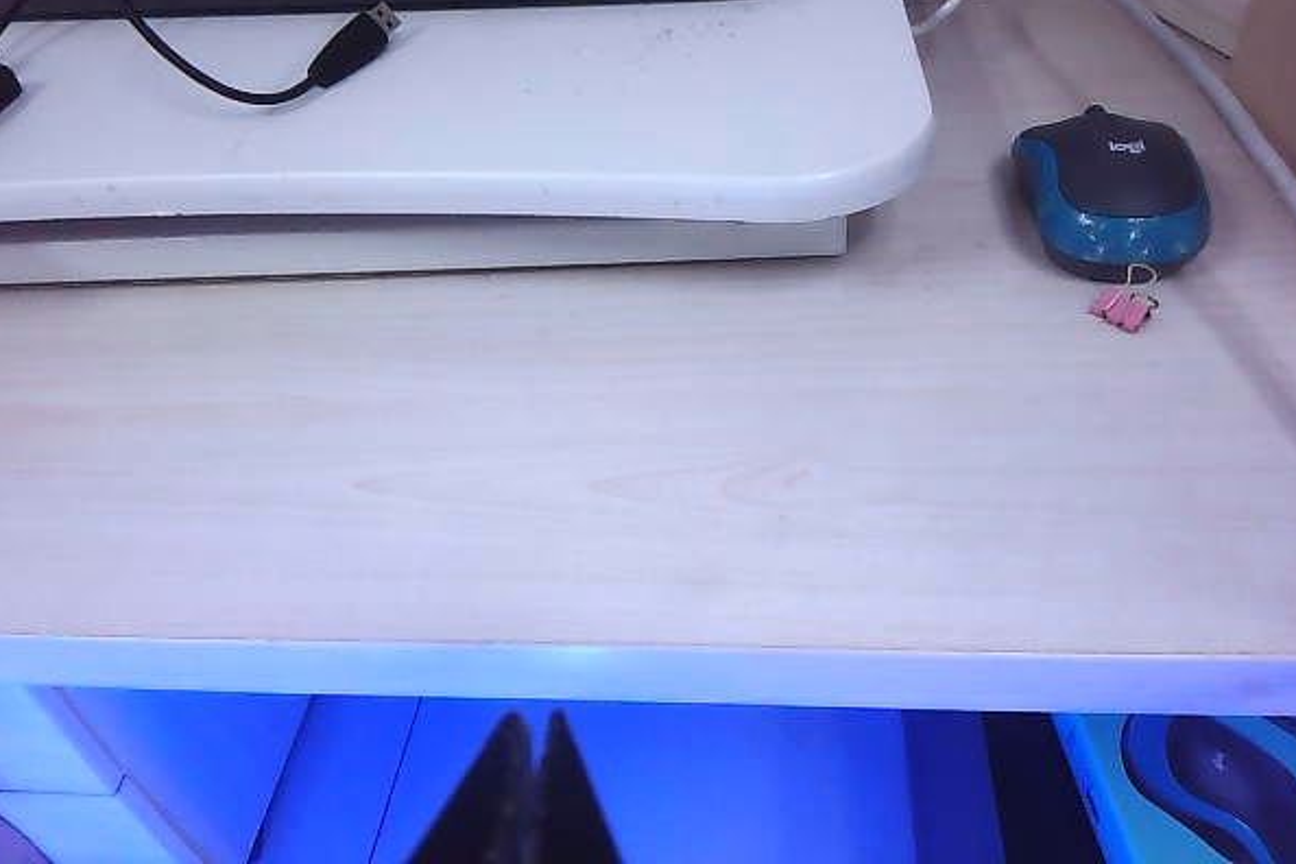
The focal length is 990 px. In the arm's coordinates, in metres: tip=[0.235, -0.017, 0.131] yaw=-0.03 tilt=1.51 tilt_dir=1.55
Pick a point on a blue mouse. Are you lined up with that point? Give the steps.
Blue mouse: at (1111, 188)
Where the gripper would land if lowered vertically: below the image
Error right in the image ≈ 0.154 m
Error up in the image ≈ 0.255 m
Image right, in the arm's axes = (cos(yaw), sin(yaw)) = (cos(-0.03), sin(-0.03)) = (1.000, -0.030)
Image up, in the arm's axes = (-sin(yaw), cos(yaw)) = (0.030, 1.000)
Move = error right × image right + error up × image up = 0.154 × (1.000, -0.030) + 0.255 × (0.030, 1.000) = (0.162, 0.250) m
Goal = tip + move = (0.235, -0.017) + (0.162, 0.250) = (0.397, 0.233) m
Length of the move = √(0.162² + 0.250²) = 0.298 m
Lined up (within 0.02 m)? 0.298 ≥ 0.02, so no
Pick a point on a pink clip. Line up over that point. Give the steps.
Pink clip: at (1122, 304)
Where the gripper would land if lowered vertically: below the image
Error right in the image ≈ 0.151 m
Error up in the image ≈ 0.226 m
Image right, in the arm's axes = (cos(yaw), sin(yaw)) = (cos(-0.03), sin(-0.03)) = (1.000, -0.030)
Image up, in the arm's axes = (-sin(yaw), cos(yaw)) = (0.030, 1.000)
Move = error right × image right + error up × image up = 0.151 × (1.000, -0.030) + 0.226 × (0.030, 1.000) = (0.158, 0.221) m
Goal = tip + move = (0.235, -0.017) + (0.158, 0.221) = (0.393, 0.204) m
Length of the move = √(0.158² + 0.221²) = 0.272 m
Lined up before moving (within 0.02 m)? 0.272 ≥ 0.02, so no
